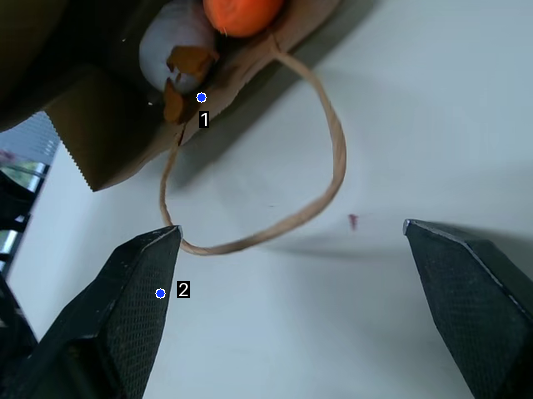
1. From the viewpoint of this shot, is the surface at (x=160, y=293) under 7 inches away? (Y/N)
Y.
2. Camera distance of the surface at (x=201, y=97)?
7.9 inches.
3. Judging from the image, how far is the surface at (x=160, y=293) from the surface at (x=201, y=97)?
5.7 inches.
